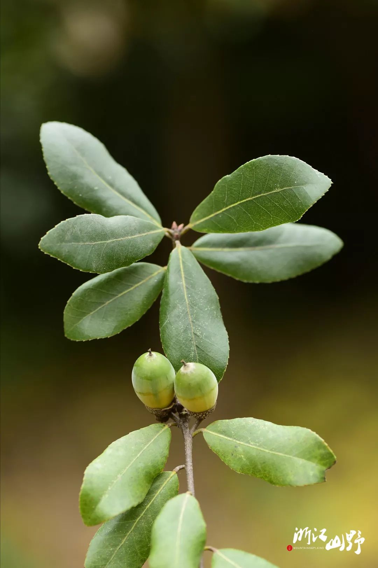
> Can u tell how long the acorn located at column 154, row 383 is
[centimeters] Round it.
The longest side of the acorn located at column 154, row 383 is approximately 2 cm.
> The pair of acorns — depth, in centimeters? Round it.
Relative to the camera, the pair of acorns sits at a depth of 21 cm.
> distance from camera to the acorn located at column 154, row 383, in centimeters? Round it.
Along the camera's viewing axis, the acorn located at column 154, row 383 is 21 cm out.
